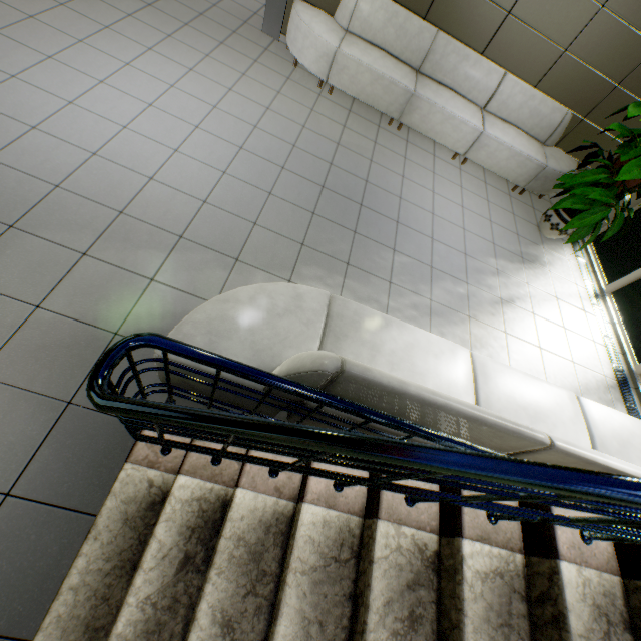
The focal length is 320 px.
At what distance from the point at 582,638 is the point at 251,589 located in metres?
1.24

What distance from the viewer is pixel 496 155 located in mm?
5066

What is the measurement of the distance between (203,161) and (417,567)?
3.66 metres

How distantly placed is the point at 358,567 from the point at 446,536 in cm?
41

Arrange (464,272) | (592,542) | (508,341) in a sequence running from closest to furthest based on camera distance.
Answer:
1. (592,542)
2. (508,341)
3. (464,272)

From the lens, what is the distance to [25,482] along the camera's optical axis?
5.57 feet

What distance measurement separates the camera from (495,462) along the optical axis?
2.56 ft

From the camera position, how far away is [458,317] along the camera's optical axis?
3.51 metres

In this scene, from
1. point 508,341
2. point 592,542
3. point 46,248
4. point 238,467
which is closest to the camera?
point 592,542

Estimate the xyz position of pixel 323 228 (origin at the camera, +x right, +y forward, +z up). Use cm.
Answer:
(3, 343, 98)

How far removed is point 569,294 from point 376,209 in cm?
310

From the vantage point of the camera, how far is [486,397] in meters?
2.28

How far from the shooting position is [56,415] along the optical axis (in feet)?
6.16

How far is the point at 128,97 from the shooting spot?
3348 mm

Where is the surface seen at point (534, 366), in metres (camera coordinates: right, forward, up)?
(2.38, 3.57, -0.51)

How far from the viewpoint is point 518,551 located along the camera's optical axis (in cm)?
135

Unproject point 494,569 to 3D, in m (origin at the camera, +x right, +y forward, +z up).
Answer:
(0.69, 1.28, -0.99)

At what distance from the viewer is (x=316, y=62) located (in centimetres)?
460

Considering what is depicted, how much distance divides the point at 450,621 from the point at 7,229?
3.43 m

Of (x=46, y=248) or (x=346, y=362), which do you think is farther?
(x=46, y=248)

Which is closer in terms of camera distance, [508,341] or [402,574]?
[402,574]

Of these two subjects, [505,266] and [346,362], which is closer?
[346,362]

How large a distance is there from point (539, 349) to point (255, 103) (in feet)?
15.1
